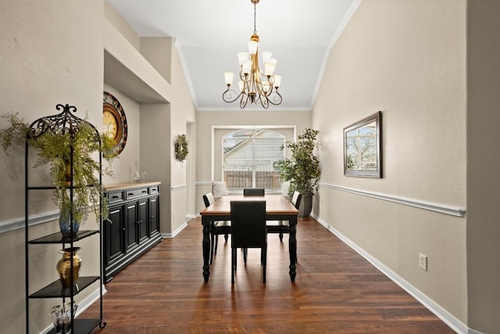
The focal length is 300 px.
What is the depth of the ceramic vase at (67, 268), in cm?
185.4
